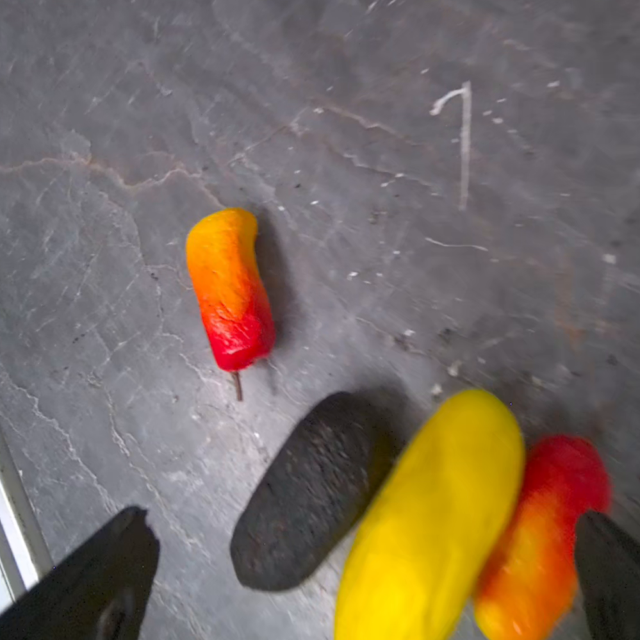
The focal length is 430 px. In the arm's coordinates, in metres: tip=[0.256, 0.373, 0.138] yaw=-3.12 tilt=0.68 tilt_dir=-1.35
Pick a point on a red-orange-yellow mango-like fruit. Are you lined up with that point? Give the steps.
Red-orange-yellow mango-like fruit: at (234, 305)
Where the gripper would land, going straight down: (398, 452)
Error right in the picture ≈ -0.079 m
Error up in the picture ≈ 0.063 m
Picture right, in the arm's axes = (cos(yaw), sin(yaw)) = (cos(-3.12), sin(-3.12)) = (-1.000, -0.022)
Picture up, in the arm's axes = (-sin(yaw), cos(yaw)) = (0.022, -1.000)
Move = error right × picture right + error up × picture up = -0.079 × (-1.000, -0.022) + 0.063 × (0.022, -1.000) = (0.080, -0.061) m
New position = tip + move = (0.256, 0.373) + (0.080, -0.061) = (0.336, 0.312) m
Distance to move = √(0.080² + (-0.061)²) = 0.101 m
Lined up (within 0.02 m)? 0.101 ≥ 0.02, so no
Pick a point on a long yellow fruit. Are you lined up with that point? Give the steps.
Long yellow fruit: at (439, 513)
Where the gripper would land, going straight down: (398, 452)
Error right in the picture ≈ 0.017 m
Error up in the picture ≈ -0.017 m
Picture right, in the arm's axes = (cos(yaw), sin(yaw)) = (cos(-3.12), sin(-3.12)) = (-1.000, -0.022)
Picture up, in the arm's axes = (-sin(yaw), cos(yaw)) = (0.022, -1.000)
Move = error right × picture right + error up × picture up = 0.017 × (-1.000, -0.022) + (-0.017) × (0.022, -1.000) = (-0.017, 0.017) m
New position = tip + move = (0.256, 0.373) + (-0.017, 0.017) = (0.239, 0.390) m
Distance to move = √((-0.017)² + 0.017²) = 0.024 m
Lined up (within 0.02 m)? 0.024 ≥ 0.02, so no
